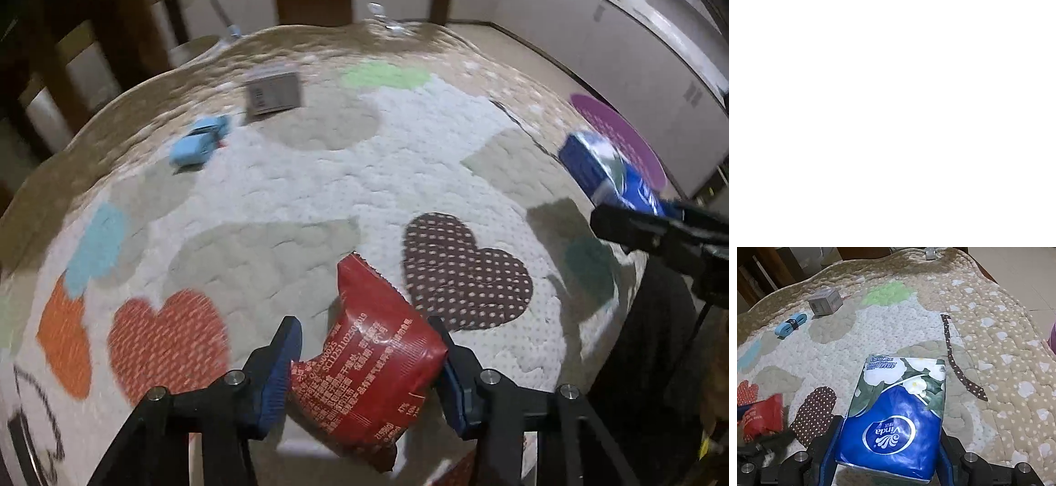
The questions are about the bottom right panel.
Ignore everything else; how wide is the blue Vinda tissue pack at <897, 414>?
5.0 centimetres
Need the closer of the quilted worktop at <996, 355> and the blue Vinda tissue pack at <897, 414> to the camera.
the blue Vinda tissue pack
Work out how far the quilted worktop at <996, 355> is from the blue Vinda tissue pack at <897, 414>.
13.0 centimetres
